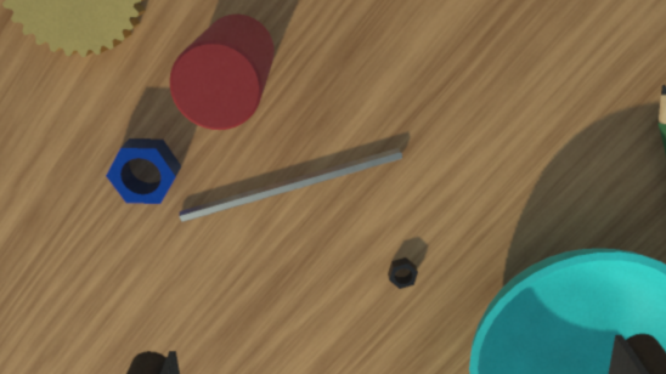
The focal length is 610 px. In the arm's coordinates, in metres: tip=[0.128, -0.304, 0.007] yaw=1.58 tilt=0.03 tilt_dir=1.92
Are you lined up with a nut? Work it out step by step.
Nut: at (406, 279)
Where the gripper would land: (364, 189)
Offset right in the picture ~ 0.015 m
Offset up in the picture ~ -0.036 m
Picture right, in the arm's axes = (cos(yaw), sin(yaw)) = (cos(1.58), sin(1.58)) = (-0.009, 1.000)
Picture up, in the arm's axes = (-sin(yaw), cos(yaw)) = (-1.000, -0.009)
Move = offset right * picture right + offset up * picture up = 0.015 * (-0.009, 1.000) + (-0.036) * (-1.000, -0.009) = (0.036, 0.015) m
New position = tip + move = (0.128, -0.304) + (0.036, 0.015) = (0.164, -0.289) m
Distance to move = sqrt(0.036**2 + 0.015**2) = 0.039 m
Lined up (within 0.02 m)? 0.039 >= 0.02, so no
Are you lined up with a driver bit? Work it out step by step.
Driver bit: at (291, 185)
Where the gripper would land: (364, 189)
Offset right in the picture ~ -0.026 m
Offset up in the picture ~ 0.004 m
Picture right, in the arm's axes = (cos(yaw), sin(yaw)) = (cos(1.58), sin(1.58)) = (-0.009, 1.000)
Picture up, in the arm's axes = (-sin(yaw), cos(yaw)) = (-1.000, -0.009)
Move = offset right * picture right + offset up * picture up = -0.026 * (-0.009, 1.000) + 0.004 * (-1.000, -0.009) = (-0.004, -0.026) m
New position = tip + move = (0.128, -0.304) + (-0.004, -0.026) = (0.124, -0.330) m
Distance to move = sqrt((-0.004)**2 + (-0.026)**2) = 0.026 m
Lined up (within 0.02 m)? 0.026 >= 0.02, so no
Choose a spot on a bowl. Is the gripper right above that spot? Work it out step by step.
Bowl: at (571, 344)
Where the gripper would land: (364, 189)
Offset right in the picture ~ 0.080 m
Offset up in the picture ~ -0.070 m
Picture right, in the arm's axes = (cos(yaw), sin(yaw)) = (cos(1.58), sin(1.58)) = (-0.009, 1.000)
Picture up, in the arm's axes = (-sin(yaw), cos(yaw)) = (-1.000, -0.009)
Move = offset right * picture right + offset up * picture up = 0.080 * (-0.009, 1.000) + (-0.070) * (-1.000, -0.009) = (0.069, 0.081) m
New position = tip + move = (0.128, -0.304) + (0.069, 0.081) = (0.197, -0.223) m
Distance to move = sqrt(0.069**2 + 0.081**2) = 0.106 m
Lined up (within 0.02 m)? 0.106 >= 0.02, so no
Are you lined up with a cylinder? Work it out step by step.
Cylinder: at (223, 73)
Where the gripper would land: (364, 189)
Offset right in the picture ~ -0.037 m
Offset up in the picture ~ 0.053 m
Picture right, in the arm's axes = (cos(yaw), sin(yaw)) = (cos(1.58), sin(1.58)) = (-0.009, 1.000)
Picture up, in the arm's axes = (-sin(yaw), cos(yaw)) = (-1.000, -0.009)
Move = offset right * picture right + offset up * picture up = -0.037 * (-0.009, 1.000) + 0.053 * (-1.000, -0.009) = (-0.053, -0.037) m
New position = tip + move = (0.128, -0.304) + (-0.053, -0.037) = (0.075, -0.341) m
Distance to move = sqrt((-0.053)**2 + (-0.037)**2) = 0.065 m
Lined up (within 0.02 m)? 0.065 >= 0.02, so no
